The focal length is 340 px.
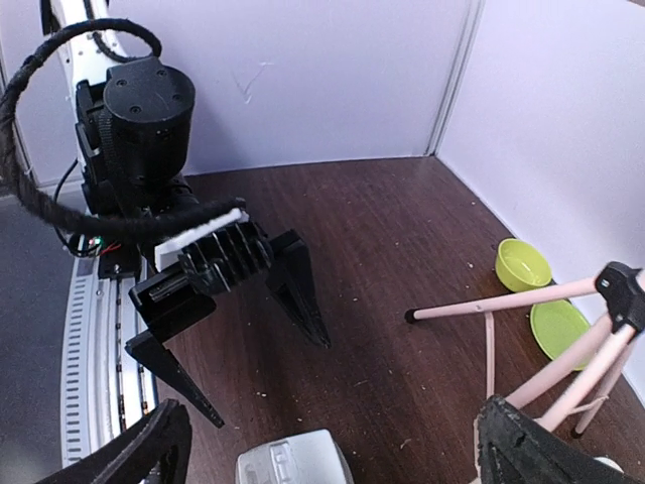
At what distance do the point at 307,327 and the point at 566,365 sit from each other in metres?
0.217

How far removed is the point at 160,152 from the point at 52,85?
1.816ft

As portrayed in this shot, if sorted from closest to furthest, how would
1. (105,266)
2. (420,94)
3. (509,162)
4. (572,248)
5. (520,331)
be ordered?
(105,266) < (520,331) < (572,248) < (509,162) < (420,94)

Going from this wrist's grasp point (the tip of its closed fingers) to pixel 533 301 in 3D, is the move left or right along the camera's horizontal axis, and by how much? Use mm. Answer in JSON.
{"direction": "right", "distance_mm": 180}

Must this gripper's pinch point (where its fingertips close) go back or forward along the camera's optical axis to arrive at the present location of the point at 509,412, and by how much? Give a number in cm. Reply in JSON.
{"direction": "back", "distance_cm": 1.8}

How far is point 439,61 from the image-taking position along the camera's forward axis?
73.5cm

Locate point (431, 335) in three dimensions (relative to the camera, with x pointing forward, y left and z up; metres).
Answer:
(0.460, -0.149, -0.137)

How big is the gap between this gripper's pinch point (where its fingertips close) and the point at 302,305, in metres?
0.146

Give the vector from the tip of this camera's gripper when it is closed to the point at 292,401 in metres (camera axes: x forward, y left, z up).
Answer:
(0.274, 0.042, -0.134)

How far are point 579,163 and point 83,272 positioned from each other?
885 millimetres

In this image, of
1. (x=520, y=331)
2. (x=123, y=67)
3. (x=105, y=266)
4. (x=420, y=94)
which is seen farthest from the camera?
(x=420, y=94)

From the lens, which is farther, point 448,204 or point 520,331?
point 448,204

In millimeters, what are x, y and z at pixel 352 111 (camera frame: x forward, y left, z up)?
(754, -57, 296)

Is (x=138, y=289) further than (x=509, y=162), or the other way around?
(x=509, y=162)

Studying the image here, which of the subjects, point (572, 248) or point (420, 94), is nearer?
point (572, 248)

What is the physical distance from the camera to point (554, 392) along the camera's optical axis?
0.400 m

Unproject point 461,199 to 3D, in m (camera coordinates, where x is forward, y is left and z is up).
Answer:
(0.736, -0.304, 0.091)

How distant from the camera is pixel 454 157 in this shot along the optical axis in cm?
84.9

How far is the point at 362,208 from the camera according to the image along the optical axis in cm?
65.1

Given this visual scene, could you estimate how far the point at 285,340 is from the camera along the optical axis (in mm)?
425

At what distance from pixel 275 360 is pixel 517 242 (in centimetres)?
47.3

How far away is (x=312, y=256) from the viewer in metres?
0.541

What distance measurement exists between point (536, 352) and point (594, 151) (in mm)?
379

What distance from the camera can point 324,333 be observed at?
0.241m

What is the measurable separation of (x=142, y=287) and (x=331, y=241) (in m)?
0.402

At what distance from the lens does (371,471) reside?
0.314 metres

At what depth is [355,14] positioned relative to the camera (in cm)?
59.3
